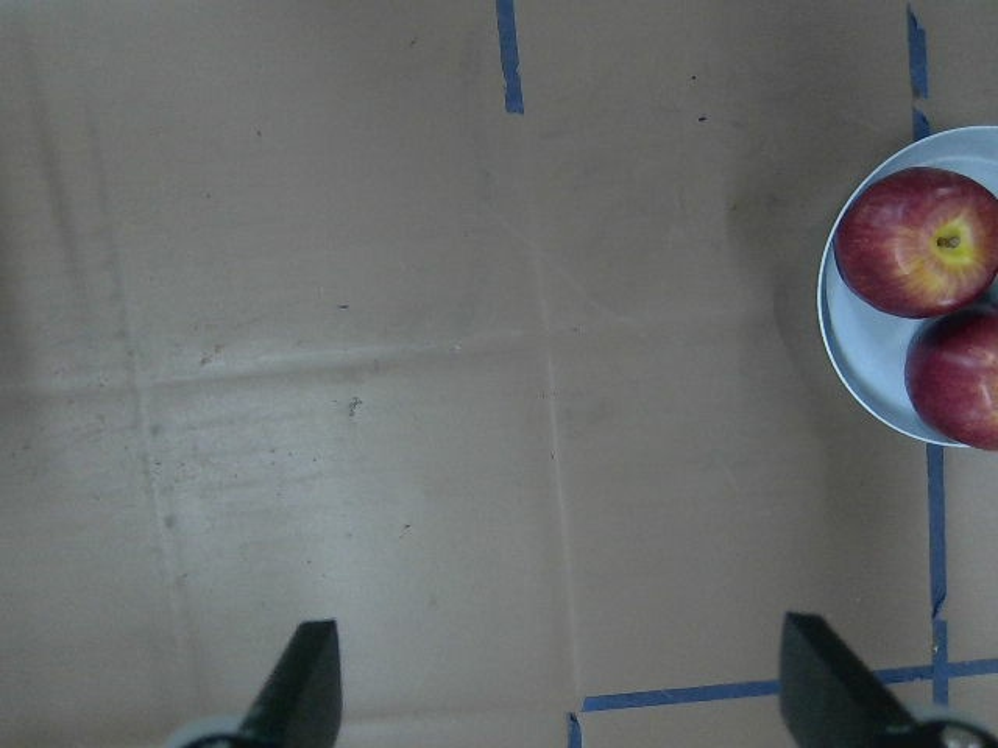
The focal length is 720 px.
If I flick the apple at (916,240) sideways toward whichever left-or-right border of the image is farthest, does it go left or right?

left

If I nudge the apple horizontally to increase its separation from the gripper, does it move right or left?

right

